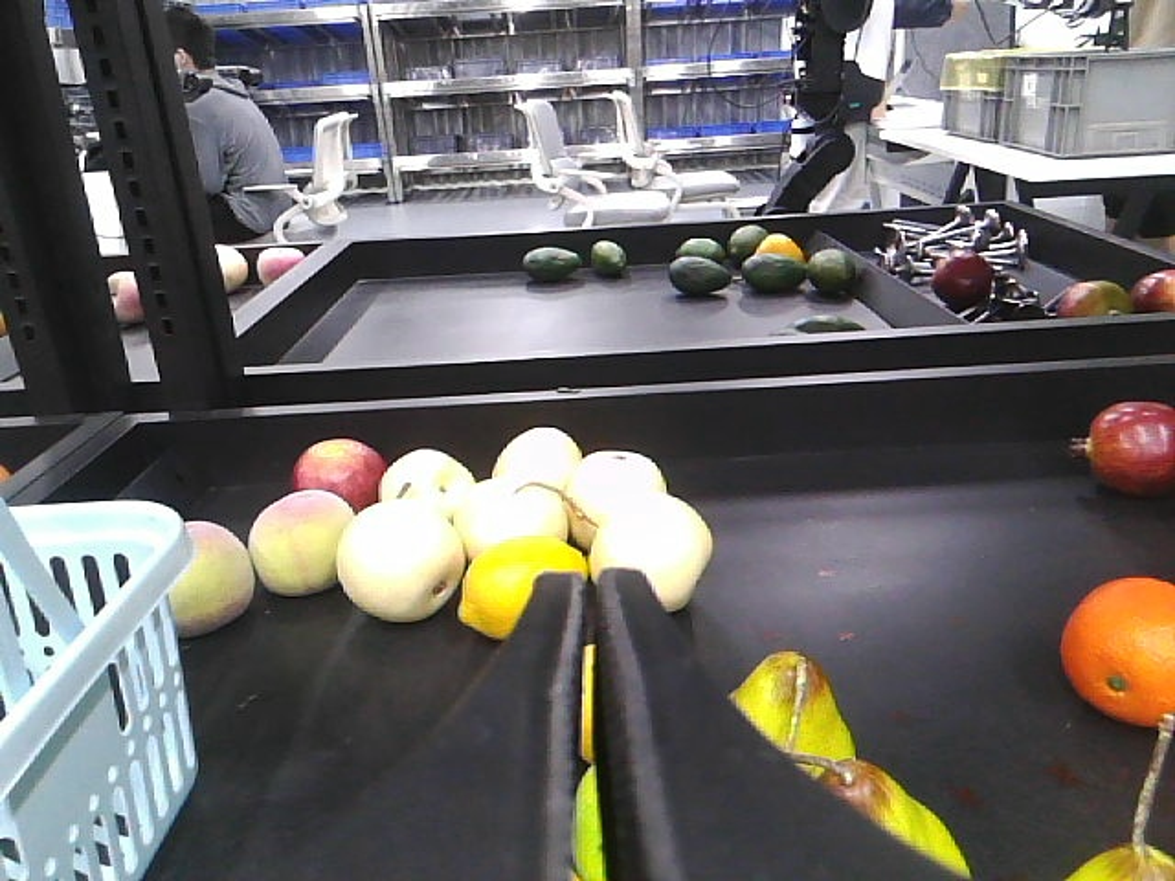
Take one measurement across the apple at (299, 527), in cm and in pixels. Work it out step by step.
Real size ≈ 7.8 cm
Edges: (283, 595), (309, 490)
Size in the image = √((309 − 283)² + (595 − 490)²) = 108 px
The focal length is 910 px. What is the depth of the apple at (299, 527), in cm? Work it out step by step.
Distance = focal length × real size / size in the image = 910 × 7.8 / 108 = 65.7 cm
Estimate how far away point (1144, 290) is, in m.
1.05
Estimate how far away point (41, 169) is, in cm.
83.6
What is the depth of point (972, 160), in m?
2.14
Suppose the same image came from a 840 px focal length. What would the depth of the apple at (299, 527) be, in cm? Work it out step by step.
Distance = focal length × real size / size in the image = 840 × 7.8 / 108 = 60.7 cm
